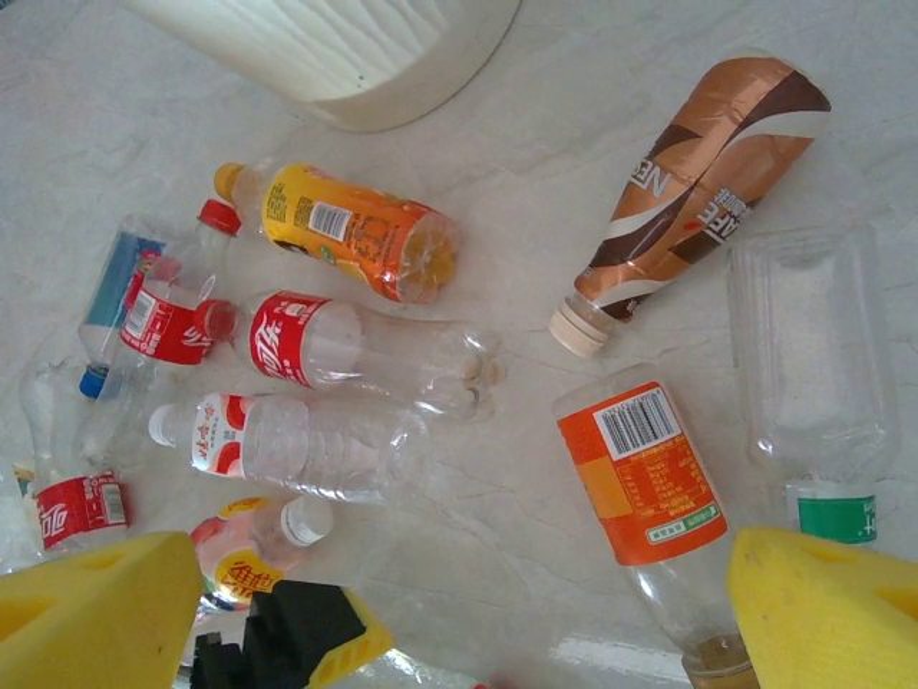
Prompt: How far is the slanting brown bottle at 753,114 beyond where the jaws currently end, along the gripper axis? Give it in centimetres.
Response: 20.1

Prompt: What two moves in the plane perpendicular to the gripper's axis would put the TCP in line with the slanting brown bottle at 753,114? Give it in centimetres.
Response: right by 13.1, then up by 5.5

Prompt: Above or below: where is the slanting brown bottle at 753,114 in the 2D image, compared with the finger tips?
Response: above

